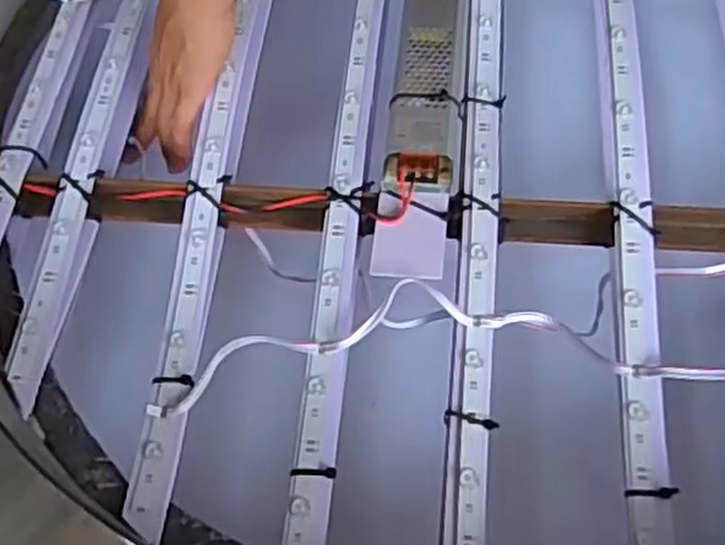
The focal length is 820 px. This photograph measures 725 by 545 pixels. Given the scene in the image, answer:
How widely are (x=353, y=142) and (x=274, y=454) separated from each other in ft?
0.80

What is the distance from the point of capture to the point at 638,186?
59.5 cm

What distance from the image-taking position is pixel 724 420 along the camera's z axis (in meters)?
0.62

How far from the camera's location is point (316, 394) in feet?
1.85

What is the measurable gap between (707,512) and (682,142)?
1.082ft

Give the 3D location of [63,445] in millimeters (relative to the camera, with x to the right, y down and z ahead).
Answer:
(-201, 114, 580)

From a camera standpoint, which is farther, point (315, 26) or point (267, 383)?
point (315, 26)

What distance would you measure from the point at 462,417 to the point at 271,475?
0.529 feet

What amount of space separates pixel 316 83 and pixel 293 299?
0.970 ft

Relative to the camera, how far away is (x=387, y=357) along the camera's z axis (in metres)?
0.66

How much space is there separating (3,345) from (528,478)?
1.295ft

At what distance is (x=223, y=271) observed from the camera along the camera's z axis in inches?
25.98

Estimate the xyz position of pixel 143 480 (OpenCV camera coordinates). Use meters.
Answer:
(-0.139, 0.131, 0.551)

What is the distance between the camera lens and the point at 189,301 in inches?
23.89

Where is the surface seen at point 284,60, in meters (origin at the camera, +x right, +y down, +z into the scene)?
(-0.082, -0.226, 0.856)

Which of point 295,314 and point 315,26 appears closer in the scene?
point 295,314

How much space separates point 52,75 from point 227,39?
0.18m

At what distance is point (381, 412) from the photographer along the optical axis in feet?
2.10

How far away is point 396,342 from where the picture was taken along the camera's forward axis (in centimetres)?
65.6

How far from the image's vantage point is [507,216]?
608mm
